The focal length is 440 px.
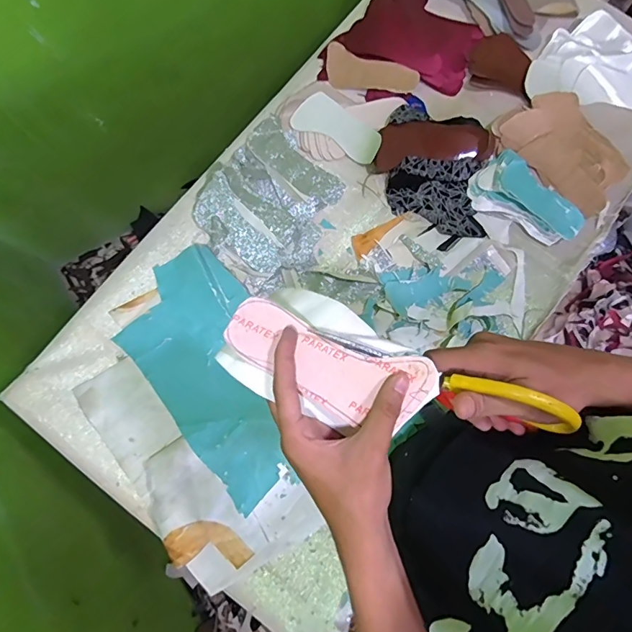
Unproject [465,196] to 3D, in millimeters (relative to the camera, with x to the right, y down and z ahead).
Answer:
(255, -202, 729)

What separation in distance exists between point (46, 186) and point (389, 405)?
1308mm

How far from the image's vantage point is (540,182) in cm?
72.5

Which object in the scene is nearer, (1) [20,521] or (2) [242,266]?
(2) [242,266]

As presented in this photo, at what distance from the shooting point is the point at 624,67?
728mm

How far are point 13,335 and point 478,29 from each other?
1245mm

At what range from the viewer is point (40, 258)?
1.457 metres

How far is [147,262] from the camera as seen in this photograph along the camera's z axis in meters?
0.749

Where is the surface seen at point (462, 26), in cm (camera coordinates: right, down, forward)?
(27.0, -53.1, 78.7)

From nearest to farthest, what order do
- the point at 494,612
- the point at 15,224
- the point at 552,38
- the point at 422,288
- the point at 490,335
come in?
the point at 494,612 < the point at 490,335 < the point at 422,288 < the point at 552,38 < the point at 15,224

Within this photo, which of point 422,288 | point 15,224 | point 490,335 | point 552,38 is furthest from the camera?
point 15,224

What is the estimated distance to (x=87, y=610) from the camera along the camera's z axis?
2.843 ft

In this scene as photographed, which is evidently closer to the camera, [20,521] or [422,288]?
[422,288]

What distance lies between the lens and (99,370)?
71.5 centimetres

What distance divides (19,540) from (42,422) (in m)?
0.271

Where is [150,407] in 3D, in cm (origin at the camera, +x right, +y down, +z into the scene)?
(-24.8, 13.9, 69.3)

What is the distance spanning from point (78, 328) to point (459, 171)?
0.672m

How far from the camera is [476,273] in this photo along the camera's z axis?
714mm

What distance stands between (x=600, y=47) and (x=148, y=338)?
0.919 meters

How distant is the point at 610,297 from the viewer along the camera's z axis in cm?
144.8

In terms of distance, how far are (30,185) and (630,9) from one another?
161.5 centimetres

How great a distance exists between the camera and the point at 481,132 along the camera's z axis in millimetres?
728

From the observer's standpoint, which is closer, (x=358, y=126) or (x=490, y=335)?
(x=490, y=335)
